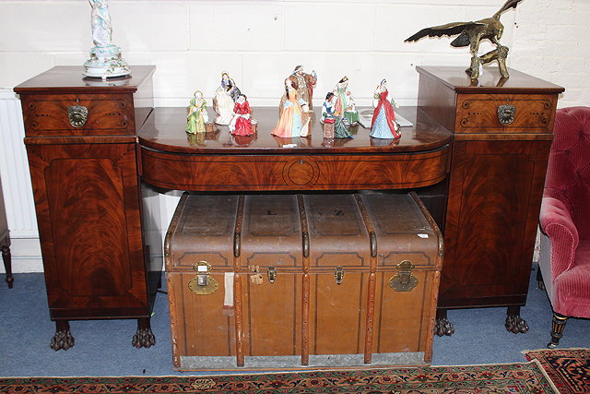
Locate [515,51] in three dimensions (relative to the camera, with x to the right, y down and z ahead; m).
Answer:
(1.18, -0.78, 3.16)

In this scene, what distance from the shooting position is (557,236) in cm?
264

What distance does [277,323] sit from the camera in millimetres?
2535

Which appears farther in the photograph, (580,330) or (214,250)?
(580,330)

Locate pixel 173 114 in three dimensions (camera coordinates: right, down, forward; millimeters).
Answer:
(-586, -397, 2859)

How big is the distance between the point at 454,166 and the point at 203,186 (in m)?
1.10

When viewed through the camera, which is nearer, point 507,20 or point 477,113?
point 477,113

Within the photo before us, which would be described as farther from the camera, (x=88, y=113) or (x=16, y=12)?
(x=16, y=12)

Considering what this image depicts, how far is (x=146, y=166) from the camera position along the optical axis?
2473mm

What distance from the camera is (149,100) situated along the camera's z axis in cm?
284

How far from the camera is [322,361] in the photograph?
2609 millimetres

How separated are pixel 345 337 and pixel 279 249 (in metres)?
0.51

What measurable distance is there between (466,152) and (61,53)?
204 cm

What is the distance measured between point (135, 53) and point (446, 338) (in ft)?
6.88

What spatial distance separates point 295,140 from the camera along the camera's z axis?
8.00 ft

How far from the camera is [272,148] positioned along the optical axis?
7.68ft

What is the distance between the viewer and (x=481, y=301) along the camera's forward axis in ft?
9.40

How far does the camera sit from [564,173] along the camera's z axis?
116 inches

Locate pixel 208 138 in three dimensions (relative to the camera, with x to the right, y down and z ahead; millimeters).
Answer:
(-360, -242, 2469)

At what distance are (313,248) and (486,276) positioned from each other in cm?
93

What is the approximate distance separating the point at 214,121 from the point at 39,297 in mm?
1419
